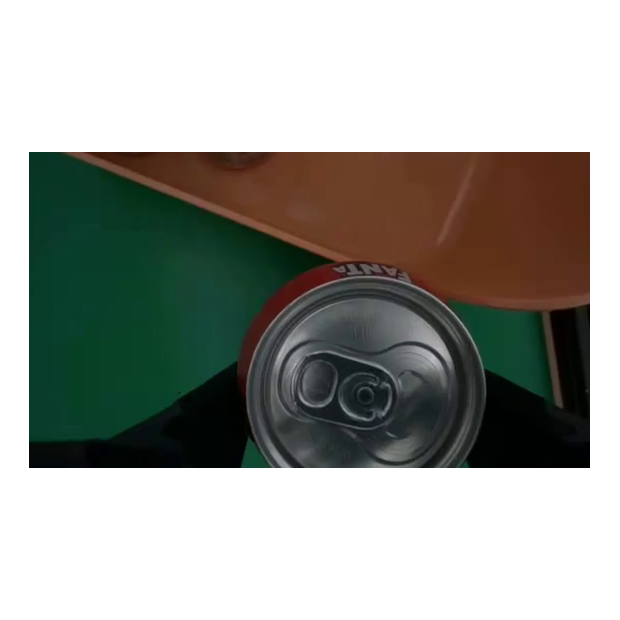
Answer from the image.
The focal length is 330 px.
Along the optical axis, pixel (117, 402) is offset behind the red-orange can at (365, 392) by 11.5 centimeters.
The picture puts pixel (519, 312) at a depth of 19.2 centimeters.
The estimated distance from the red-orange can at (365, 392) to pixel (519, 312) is 16.1 centimeters.
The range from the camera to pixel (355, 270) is 8.1 centimeters.
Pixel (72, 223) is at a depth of 19.2 centimeters.
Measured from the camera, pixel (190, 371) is 19.2 centimeters away.
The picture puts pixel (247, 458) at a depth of 19.1 centimeters.
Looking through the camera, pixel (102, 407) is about 19.3 centimeters away.
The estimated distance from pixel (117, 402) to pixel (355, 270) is 18.0 centimeters.
